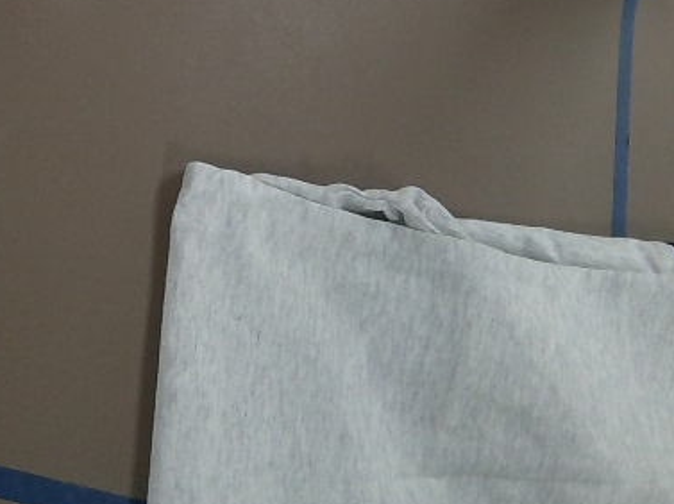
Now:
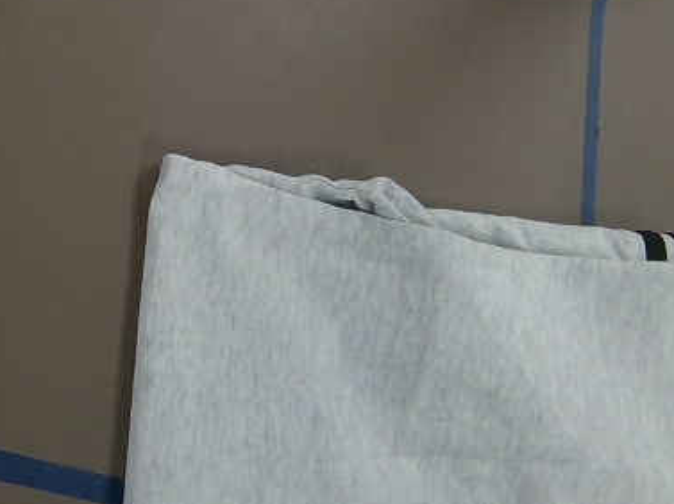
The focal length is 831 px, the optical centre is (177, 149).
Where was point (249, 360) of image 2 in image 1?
[275, 376]
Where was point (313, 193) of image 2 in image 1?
[341, 203]
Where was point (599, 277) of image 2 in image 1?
[633, 291]
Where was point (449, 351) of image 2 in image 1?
[480, 367]
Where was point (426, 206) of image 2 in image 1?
[456, 216]
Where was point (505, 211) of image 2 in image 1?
[533, 222]
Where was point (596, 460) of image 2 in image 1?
[629, 480]
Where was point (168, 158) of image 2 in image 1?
[192, 166]
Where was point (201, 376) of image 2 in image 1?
[225, 393]
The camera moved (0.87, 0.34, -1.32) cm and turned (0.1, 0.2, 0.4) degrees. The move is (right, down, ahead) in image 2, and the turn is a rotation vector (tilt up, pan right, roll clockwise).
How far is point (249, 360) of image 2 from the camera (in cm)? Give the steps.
Match in image 1: (275, 376)
Lens distortion: small
Without the rotation = (275, 376) rotated by (-0.1, -0.2, -0.4) degrees = (274, 377)
Disparity in x = 274 − 249 = 25 px
Pixels from centre = 274 − 177 = 97 px
Depth = (focal length × move right − pixels from centre × move ahead) / disparity = (831 × 0.87 − 97 × (-1.32)) / 25 = (722.97 − (-128.04)) / 25 = 851.01 / 25 = 34.0 cm
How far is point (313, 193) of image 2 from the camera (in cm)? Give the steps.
Match in image 1: (341, 203)
Lens distortion: small
Without the rotation = (341, 203) rotated by (-0.1, -0.2, -0.4) degrees = (338, 203)
Disparity in x = 338 − 313 = 25 px
Pixels from centre = 338 − 177 = 161 px
Depth = (focal length × move right − pixels from centre × move ahead) / disparity = (831 × 0.87 − 161 × (-1.32)) / 25 = (722.97 − (-212.52)) / 25 = 935.49 / 25 = 37.4 cm
